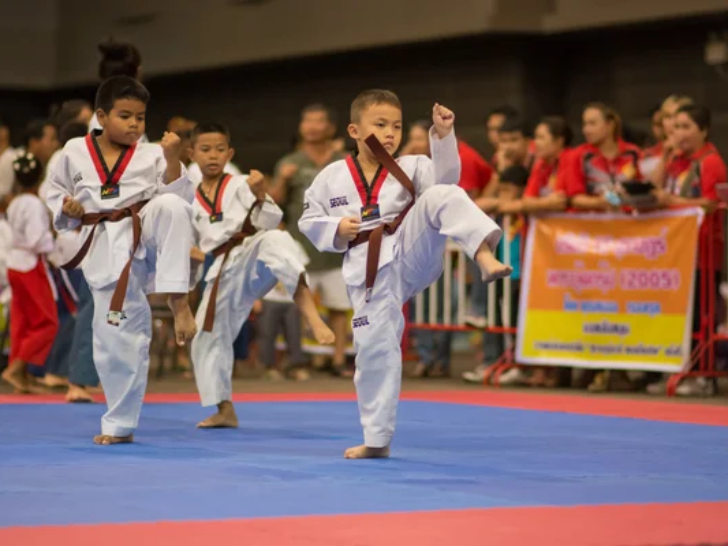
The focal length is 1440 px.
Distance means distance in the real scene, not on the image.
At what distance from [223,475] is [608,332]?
558 cm

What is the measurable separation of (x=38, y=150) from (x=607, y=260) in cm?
424

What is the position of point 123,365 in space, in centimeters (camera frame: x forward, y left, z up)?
(656, 110, -42)

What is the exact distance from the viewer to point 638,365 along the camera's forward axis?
10.1 m

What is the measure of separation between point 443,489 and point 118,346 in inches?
85.1

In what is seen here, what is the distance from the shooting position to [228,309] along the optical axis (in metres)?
7.63

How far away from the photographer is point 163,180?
6.73 metres

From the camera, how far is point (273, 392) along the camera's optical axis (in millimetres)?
10419

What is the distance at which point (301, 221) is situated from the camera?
616 centimetres

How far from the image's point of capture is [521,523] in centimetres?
422

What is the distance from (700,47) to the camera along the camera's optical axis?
1488 centimetres

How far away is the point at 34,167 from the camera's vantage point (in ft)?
32.9

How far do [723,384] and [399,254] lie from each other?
5.67m

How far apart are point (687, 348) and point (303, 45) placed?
33.2 feet

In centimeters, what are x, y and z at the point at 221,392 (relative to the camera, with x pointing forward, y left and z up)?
(748, 74, -62)

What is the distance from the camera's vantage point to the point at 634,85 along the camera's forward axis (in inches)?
614

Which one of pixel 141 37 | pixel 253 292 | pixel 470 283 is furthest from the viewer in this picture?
pixel 141 37

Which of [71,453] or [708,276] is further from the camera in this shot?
[708,276]

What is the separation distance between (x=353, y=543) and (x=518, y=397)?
19.9 ft

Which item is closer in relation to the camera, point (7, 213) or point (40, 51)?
point (7, 213)

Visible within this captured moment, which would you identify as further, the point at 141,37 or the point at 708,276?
the point at 141,37

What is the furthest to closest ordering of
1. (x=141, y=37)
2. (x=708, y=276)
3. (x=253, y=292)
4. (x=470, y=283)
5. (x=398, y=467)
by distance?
1. (x=141, y=37)
2. (x=470, y=283)
3. (x=708, y=276)
4. (x=253, y=292)
5. (x=398, y=467)

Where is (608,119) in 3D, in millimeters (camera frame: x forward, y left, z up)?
(10351, -1759, 1105)
